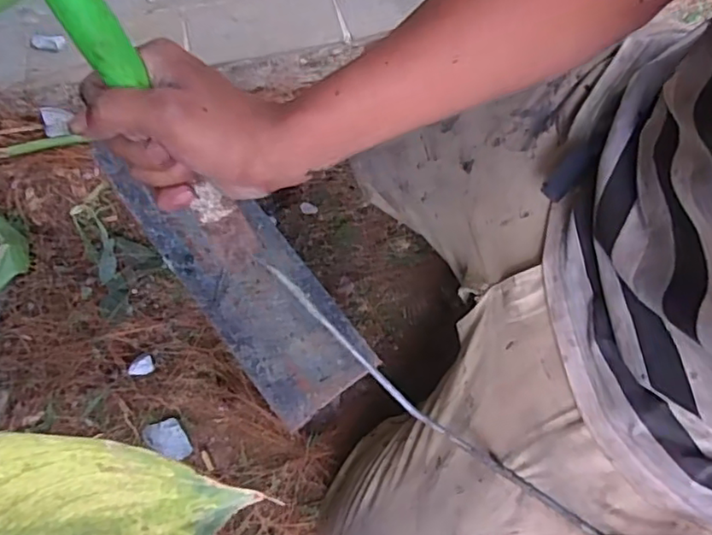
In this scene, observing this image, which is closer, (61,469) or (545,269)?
(61,469)

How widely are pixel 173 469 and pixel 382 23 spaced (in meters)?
0.732

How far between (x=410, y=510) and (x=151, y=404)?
0.341m

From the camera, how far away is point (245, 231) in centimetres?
44.1

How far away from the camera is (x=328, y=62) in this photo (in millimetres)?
809

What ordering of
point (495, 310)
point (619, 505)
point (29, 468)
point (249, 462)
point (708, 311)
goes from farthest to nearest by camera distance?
point (249, 462) > point (495, 310) > point (619, 505) > point (708, 311) > point (29, 468)

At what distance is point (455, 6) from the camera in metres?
0.364

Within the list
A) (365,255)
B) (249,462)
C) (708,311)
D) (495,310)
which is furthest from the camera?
(365,255)

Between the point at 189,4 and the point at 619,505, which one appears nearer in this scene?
the point at 619,505

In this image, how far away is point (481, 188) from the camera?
21.78 inches

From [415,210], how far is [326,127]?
300 millimetres

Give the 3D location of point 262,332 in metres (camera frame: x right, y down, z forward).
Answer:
(-0.083, 0.057, 0.542)

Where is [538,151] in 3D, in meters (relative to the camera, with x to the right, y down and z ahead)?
(0.155, -0.098, 0.519)

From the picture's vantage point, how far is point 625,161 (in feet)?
1.420

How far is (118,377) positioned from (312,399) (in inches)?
11.49

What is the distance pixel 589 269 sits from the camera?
1.475 ft

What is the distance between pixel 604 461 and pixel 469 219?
23.2 cm

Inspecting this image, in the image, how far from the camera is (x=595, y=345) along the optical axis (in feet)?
1.448

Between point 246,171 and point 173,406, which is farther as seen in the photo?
point 173,406

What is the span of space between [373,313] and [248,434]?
0.205 meters

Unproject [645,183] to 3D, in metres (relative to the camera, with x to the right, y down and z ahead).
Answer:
(0.191, -0.056, 0.403)

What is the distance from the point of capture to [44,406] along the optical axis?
2.244ft

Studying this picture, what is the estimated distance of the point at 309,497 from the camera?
678 millimetres
